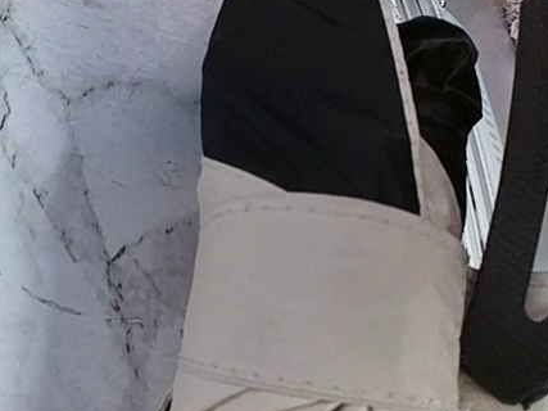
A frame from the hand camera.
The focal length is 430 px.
Q1. What's the spatial distance between the surface at (x=258, y=154) and the surface at (x=484, y=362)?
A1. 5.3 centimetres.

Q2. How far is the surface at (x=457, y=397) from me, looking through this camera?
A2. 5.9 centimetres.

Q3. Which is nearer to us in this shot, the surface at (x=35, y=360) or the surface at (x=34, y=0)?
A3. The surface at (x=35, y=360).

Q4. what is distance of the surface at (x=179, y=98) to the camera
A4. 11.9 centimetres.

Q5. The surface at (x=154, y=48): less than 7 centimetres from camera? Answer yes or no.
A5. No.

